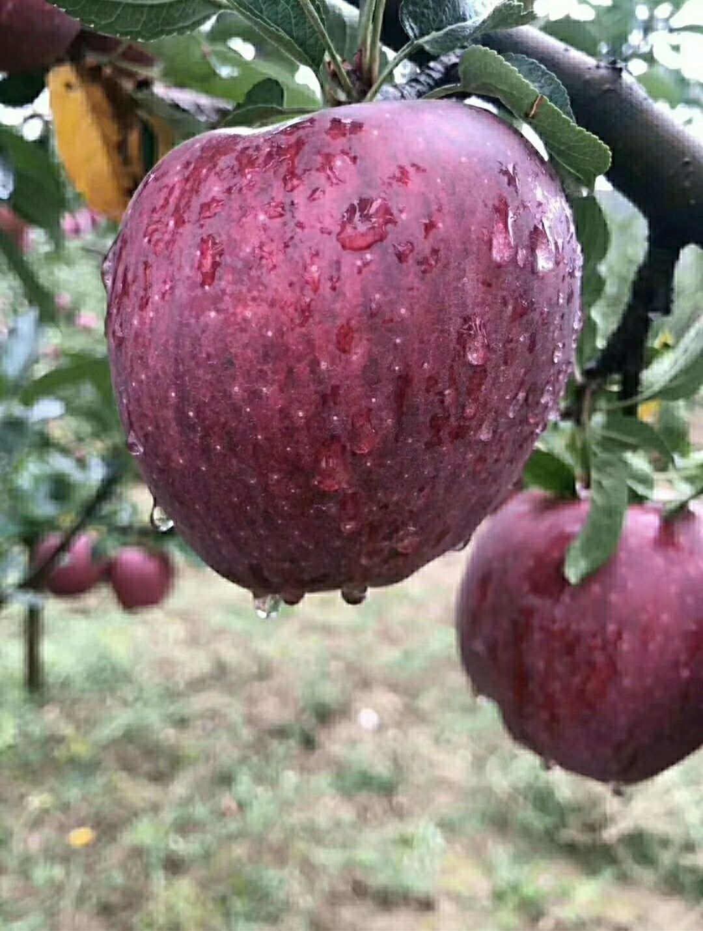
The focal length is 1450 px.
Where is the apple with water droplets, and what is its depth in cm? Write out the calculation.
Position in the image: (342, 336)
Opposite edges: (197, 552), (491, 116)
Size in the image = √((491 − 197)² + (552 − 116)²) = 526 px
Real size ≈ 9.1 cm
Depth = focal length × real size ÷ size in the image = 1450 × 9.1 ÷ 526 = 25.1 cm
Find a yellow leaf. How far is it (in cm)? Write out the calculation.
Position in the image: (97, 137)
Opposite edges: (73, 64), (121, 217)
Size in the image = √((121 − 73)² + (217 − 64)²) = 160 px
Real size ≈ 4.0 cm
Depth = focal length × real size ÷ size in the image = 1450 × 4.0 ÷ 160 = 36.2 cm
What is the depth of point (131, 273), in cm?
25.6
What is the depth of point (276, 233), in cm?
24.5
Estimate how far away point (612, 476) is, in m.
0.340
